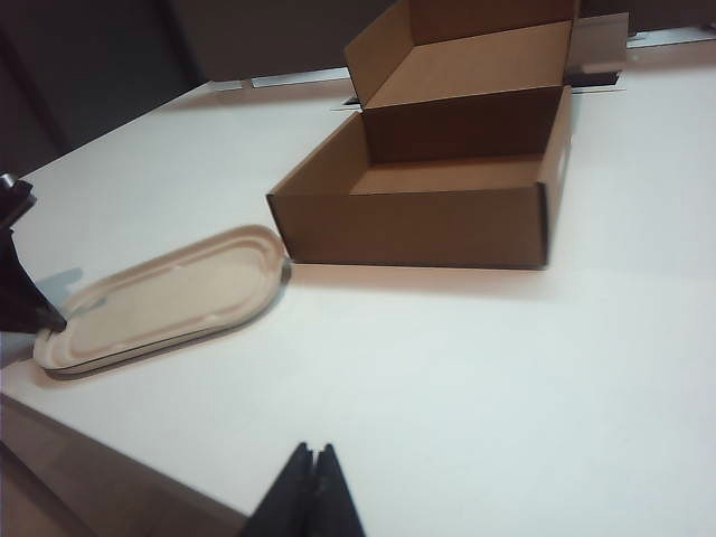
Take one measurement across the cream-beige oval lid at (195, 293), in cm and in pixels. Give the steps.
Physical size ≈ 20.1 cm
Edges: (33, 354), (287, 259)
Apparent size = sqrt((287 - 33)^2 + (354 - 259)^2) = 271 px
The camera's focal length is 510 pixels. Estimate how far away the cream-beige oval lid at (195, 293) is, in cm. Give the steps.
Distance = focal length * physical size / apparent size = 510 * 20.1 / 271 = 37.8 cm
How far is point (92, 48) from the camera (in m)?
1.019
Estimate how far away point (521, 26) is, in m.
0.610
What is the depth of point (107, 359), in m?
0.360
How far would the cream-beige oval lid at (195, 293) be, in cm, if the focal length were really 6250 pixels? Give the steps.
Distance = focal length * physical size / apparent size = 6250 * 20.1 / 271 = 463.6 cm
